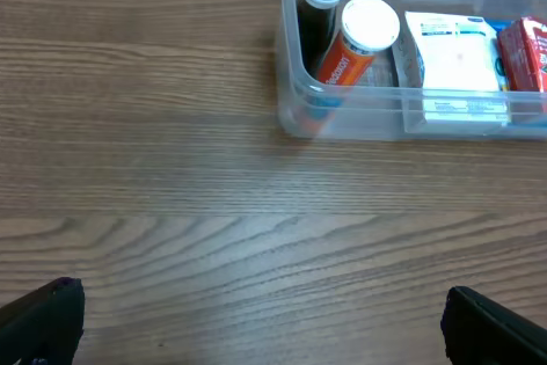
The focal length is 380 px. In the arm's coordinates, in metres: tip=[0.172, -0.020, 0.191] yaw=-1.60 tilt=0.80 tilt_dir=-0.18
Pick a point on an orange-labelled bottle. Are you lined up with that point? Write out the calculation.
Orange-labelled bottle: at (360, 37)
Going straight down, the gripper lands at: (220, 298)
Error right in the picture ≈ 0.065 m
Error up in the picture ≈ 0.137 m
Picture right, in the arm's axes = (cos(yaw), sin(yaw)) = (cos(-1.60), sin(-1.60)) = (-0.029, -1.000)
Picture up, in the arm's axes = (-sin(yaw), cos(yaw)) = (1.000, -0.029)
Move = error right * picture right + error up * picture up = 0.065 * (-0.029, -1.000) + 0.137 * (1.000, -0.029) = (0.135, -0.069) m
New position = tip + move = (0.172, -0.020) + (0.135, -0.069) = (0.307, -0.089) m
Distance to move = sqrt(0.135^2 + (-0.069)^2) = 0.152 m
Lined up (within 0.02 m)? 0.152 >= 0.02, so no
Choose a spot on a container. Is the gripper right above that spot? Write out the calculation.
Container: at (294, 108)
Going straight down, the gripper lands at: (220, 298)
Error right in the picture ≈ 0.047 m
Error up in the picture ≈ 0.134 m
Picture right, in the arm's axes = (cos(yaw), sin(yaw)) = (cos(-1.60), sin(-1.60)) = (-0.029, -1.000)
Picture up, in the arm's axes = (-sin(yaw), cos(yaw)) = (1.000, -0.029)
Move = error right * picture right + error up * picture up = 0.047 * (-0.029, -1.000) + 0.134 * (1.000, -0.029) = (0.133, -0.051) m
New position = tip + move = (0.172, -0.020) + (0.133, -0.051) = (0.305, -0.071) m
Distance to move = sqrt(0.133^2 + (-0.051)^2) = 0.142 m
Lined up (within 0.02 m)? 0.142 >= 0.02, so no
